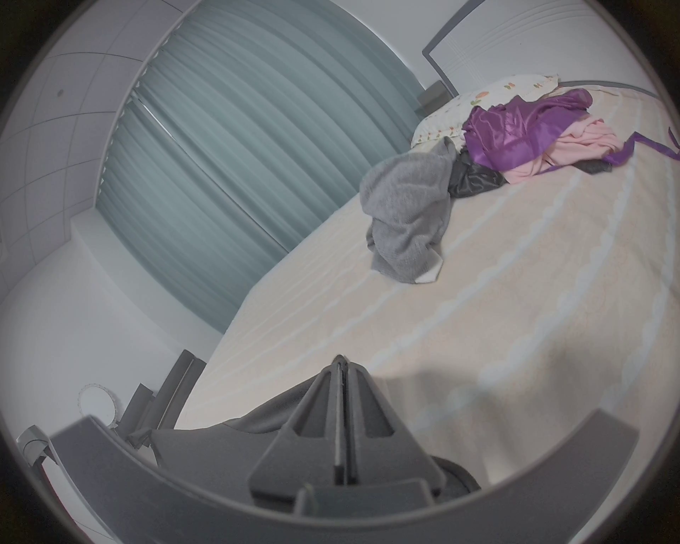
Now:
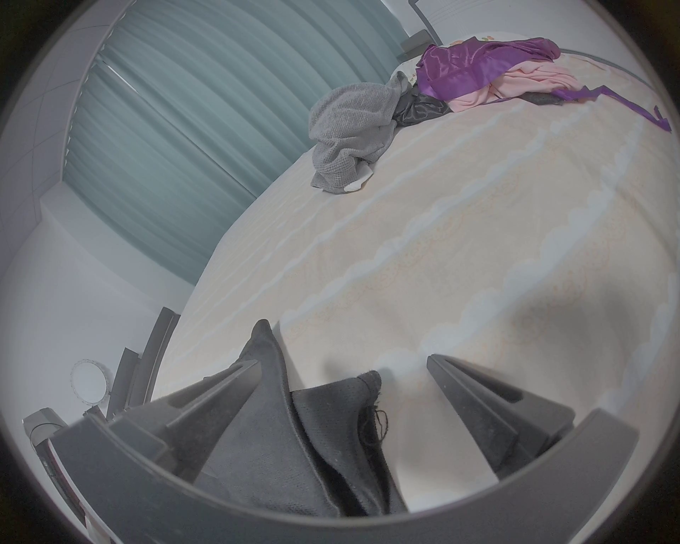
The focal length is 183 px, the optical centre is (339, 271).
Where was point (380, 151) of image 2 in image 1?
[442, 230]
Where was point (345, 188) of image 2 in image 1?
[417, 280]
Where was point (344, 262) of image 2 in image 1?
[440, 385]
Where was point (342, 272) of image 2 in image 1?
[440, 398]
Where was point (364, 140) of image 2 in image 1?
[426, 219]
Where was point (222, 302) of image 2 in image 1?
[264, 382]
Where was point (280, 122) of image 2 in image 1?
[310, 180]
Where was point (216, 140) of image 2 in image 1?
[249, 196]
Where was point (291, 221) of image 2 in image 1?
[346, 304]
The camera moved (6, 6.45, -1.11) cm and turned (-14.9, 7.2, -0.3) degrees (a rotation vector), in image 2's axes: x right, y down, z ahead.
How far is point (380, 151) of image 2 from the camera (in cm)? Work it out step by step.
Match in image 1: (442, 230)
Lens distortion: too large to triangulate
Depth ≈ 25.4 cm
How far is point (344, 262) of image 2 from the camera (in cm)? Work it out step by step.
Match in image 1: (440, 385)
Lens distortion: too large to triangulate
Depth ≈ 16.3 cm
